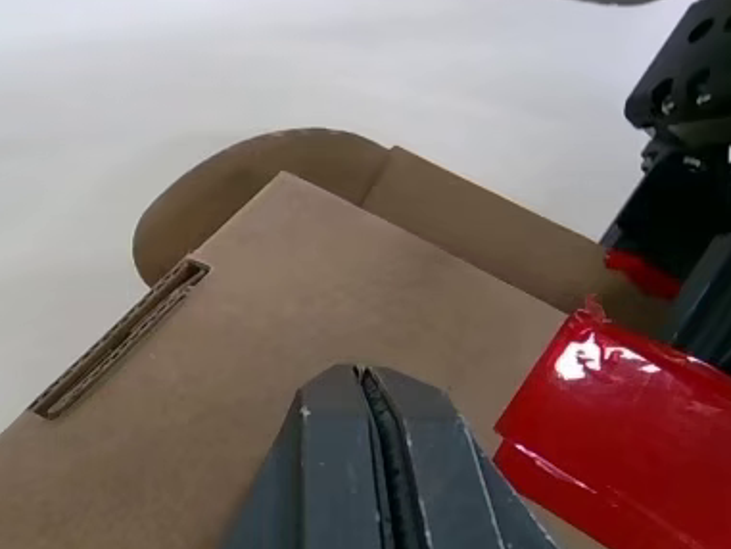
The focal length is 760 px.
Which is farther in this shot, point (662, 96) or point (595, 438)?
point (662, 96)

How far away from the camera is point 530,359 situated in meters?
0.116

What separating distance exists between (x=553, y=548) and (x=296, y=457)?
2.4 centimetres

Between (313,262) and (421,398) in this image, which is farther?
(313,262)

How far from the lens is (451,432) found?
0.251 feet

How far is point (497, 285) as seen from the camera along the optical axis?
12.3 cm

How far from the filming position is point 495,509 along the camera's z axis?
6.6 centimetres

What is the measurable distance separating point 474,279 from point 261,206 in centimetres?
3.8

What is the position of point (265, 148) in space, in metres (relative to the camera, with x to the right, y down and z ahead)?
(-0.020, -0.025, 0.155)

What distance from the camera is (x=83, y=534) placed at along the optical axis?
0.087 meters

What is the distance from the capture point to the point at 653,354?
0.374 ft

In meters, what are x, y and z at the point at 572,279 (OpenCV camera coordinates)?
(0.041, 0.001, 0.156)

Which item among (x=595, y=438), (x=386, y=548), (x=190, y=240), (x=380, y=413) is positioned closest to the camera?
(x=386, y=548)

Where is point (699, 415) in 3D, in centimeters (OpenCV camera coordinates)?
(4.7, 2.0, 10.9)

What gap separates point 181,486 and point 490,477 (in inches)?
1.66

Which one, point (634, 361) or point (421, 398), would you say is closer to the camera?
point (421, 398)

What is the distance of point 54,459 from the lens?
0.307ft

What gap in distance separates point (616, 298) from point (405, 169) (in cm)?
5.1

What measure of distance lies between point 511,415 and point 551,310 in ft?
0.071

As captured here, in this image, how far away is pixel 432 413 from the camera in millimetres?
81

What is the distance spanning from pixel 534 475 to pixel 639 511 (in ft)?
0.046

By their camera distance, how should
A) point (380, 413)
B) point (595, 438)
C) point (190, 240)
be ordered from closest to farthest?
point (380, 413) < point (595, 438) < point (190, 240)

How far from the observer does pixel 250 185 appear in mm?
154
